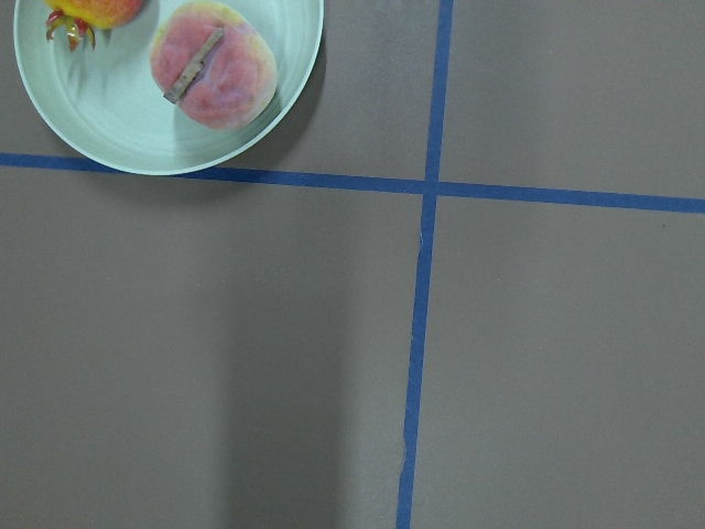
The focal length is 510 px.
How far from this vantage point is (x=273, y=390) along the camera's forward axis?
0.375 metres

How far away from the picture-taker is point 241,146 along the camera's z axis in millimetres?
355

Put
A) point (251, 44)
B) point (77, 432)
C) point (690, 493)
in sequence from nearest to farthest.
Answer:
point (251, 44) → point (690, 493) → point (77, 432)

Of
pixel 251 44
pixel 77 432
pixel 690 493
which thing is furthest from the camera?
pixel 77 432

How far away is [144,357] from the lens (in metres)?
0.383

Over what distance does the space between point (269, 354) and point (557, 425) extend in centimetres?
21.3

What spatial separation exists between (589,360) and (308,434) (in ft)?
0.683

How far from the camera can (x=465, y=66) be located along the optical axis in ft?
1.226

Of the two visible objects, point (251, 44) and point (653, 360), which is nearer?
point (251, 44)

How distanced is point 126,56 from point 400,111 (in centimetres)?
21.4

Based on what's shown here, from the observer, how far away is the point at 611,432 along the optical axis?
0.357m

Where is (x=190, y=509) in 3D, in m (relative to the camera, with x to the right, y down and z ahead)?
(-0.121, 0.183, 0.376)

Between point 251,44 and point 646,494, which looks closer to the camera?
point 251,44

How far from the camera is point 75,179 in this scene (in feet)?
1.291

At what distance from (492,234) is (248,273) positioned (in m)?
0.182

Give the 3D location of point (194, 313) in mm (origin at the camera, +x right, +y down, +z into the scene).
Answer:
(-119, 38, 382)

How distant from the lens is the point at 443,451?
0.365 metres

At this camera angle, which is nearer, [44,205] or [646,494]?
[646,494]

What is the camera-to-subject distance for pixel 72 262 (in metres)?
0.391

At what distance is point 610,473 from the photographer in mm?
355

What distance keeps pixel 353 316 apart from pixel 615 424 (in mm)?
199

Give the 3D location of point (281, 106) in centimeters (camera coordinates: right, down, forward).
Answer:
(-5.1, -11.1, 36.1)

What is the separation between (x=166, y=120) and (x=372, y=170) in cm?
15.9
